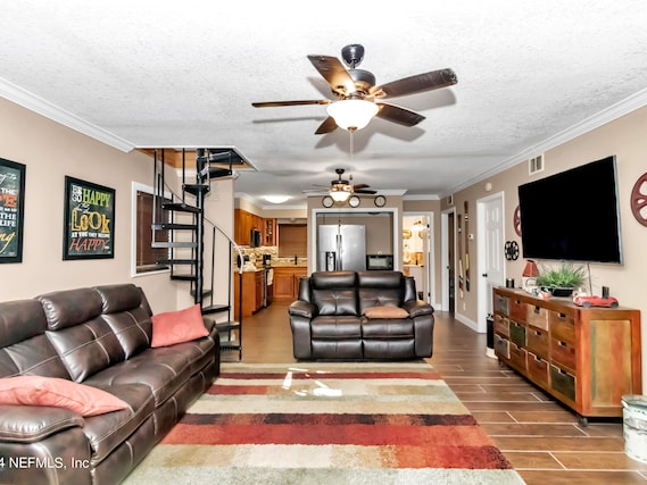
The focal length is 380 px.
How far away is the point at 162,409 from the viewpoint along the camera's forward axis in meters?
2.44

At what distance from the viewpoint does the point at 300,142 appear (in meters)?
4.10

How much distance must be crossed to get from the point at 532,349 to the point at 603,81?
2.27 m

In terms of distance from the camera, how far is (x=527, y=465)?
2.27m

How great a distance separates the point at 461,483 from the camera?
6.72 ft

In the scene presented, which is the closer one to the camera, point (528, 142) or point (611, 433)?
point (611, 433)

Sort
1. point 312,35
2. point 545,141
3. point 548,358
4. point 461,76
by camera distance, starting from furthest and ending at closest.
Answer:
point 545,141 → point 548,358 → point 461,76 → point 312,35

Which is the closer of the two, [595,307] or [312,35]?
[312,35]

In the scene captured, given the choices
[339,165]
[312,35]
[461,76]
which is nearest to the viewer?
[312,35]

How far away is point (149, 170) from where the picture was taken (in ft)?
15.7

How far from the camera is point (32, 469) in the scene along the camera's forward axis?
1.57 meters

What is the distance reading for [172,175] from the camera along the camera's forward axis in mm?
5366

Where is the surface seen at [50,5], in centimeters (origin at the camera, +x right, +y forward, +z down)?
(-127, 180, -111)

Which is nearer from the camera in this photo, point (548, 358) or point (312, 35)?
point (312, 35)

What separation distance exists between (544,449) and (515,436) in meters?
0.19

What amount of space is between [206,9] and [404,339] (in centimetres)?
363

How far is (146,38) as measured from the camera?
207cm

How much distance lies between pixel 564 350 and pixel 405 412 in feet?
4.43

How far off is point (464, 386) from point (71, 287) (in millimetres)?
3685

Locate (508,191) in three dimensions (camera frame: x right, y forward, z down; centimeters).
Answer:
(239, 490, -66)

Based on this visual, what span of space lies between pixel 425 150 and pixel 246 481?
367 cm

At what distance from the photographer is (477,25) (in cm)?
193

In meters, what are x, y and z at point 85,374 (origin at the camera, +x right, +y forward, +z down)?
(-1.58, 2.56, 0.88)
